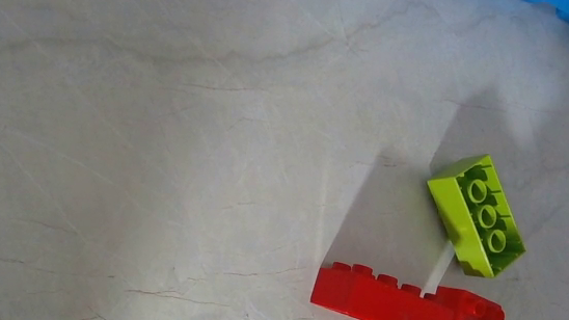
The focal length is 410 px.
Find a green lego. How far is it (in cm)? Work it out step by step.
Location: (466, 191)
Opposite edges: (456, 164), (498, 272)
Apparent size = √((498 - 456)² + (272 - 164)²) = 116 px
Actual size ≈ 6.6 cm
Depth = focal length · actual size / apparent size = 410 · 6.6 / 116 = 23.3 cm
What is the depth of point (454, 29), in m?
0.253
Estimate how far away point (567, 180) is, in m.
0.289
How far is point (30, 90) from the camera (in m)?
0.166
